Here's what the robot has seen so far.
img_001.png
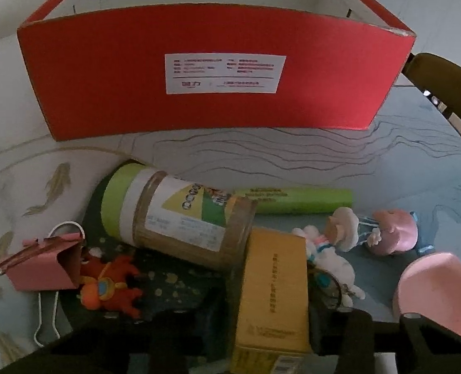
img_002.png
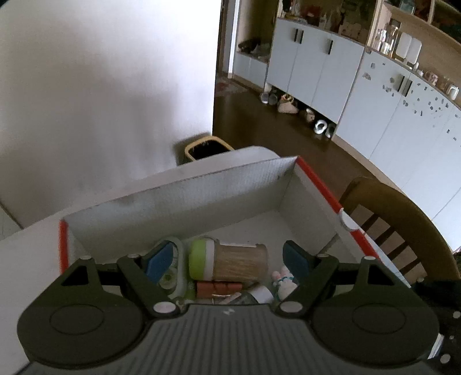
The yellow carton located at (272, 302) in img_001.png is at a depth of 10.9 centimeters.
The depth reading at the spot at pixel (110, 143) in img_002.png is 88.5 centimeters.
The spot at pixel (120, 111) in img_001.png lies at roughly 20.9 centimeters from the camera.
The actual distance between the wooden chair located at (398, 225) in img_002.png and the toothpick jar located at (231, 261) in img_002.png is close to 38.4 centimeters.
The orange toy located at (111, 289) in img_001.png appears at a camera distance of 14.4 centimeters.
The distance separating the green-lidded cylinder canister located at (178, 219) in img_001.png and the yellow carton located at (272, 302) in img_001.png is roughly 5.8 centimeters.
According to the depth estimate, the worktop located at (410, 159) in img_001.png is 24.3 centimeters from the camera.
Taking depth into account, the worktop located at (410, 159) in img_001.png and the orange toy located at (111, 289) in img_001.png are 25.3 centimeters apart.
